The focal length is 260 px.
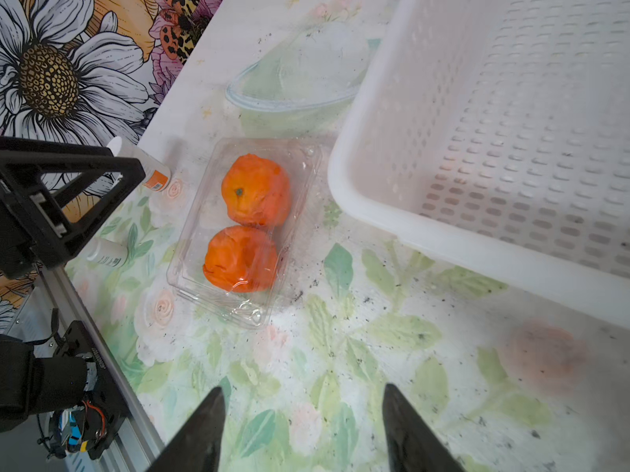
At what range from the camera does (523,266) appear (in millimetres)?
130

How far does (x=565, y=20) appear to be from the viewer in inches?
9.94

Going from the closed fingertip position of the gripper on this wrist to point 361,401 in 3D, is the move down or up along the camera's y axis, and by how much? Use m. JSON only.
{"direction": "down", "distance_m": 0.077}

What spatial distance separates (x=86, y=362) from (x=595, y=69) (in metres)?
0.63

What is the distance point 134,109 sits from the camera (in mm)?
532

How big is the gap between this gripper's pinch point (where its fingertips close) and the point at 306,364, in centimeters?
16.7

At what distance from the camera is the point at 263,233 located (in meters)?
0.28

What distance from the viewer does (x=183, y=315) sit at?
0.33 metres

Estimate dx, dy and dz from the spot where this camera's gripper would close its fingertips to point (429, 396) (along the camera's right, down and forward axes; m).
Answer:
(0.093, 0.063, 0.113)

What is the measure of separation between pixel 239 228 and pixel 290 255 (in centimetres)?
6.2

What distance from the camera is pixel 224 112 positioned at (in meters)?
0.41

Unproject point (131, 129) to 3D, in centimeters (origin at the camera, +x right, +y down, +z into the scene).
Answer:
(-38.3, -20.6, 53.8)

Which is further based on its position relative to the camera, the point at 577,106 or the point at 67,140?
the point at 67,140

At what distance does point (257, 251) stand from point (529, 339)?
0.754ft

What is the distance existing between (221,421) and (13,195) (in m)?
0.18

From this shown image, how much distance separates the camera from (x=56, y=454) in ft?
1.10

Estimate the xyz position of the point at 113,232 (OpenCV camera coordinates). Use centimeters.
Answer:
(-34.6, -0.5, 43.7)

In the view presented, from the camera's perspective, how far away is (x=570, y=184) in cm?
21.2

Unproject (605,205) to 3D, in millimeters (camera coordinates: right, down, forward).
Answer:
(207, -20, 201)

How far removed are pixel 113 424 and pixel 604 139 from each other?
1.809 ft

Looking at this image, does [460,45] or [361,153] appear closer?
[361,153]

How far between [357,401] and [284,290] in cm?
11.8

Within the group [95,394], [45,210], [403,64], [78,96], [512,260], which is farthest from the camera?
[78,96]

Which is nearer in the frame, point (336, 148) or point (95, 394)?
point (336, 148)

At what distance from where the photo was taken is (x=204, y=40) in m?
0.50

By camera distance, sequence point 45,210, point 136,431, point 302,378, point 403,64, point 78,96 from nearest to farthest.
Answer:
1. point 45,210
2. point 403,64
3. point 302,378
4. point 136,431
5. point 78,96

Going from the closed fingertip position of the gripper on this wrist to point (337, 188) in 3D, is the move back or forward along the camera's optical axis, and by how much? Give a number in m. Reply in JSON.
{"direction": "forward", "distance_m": 0.086}
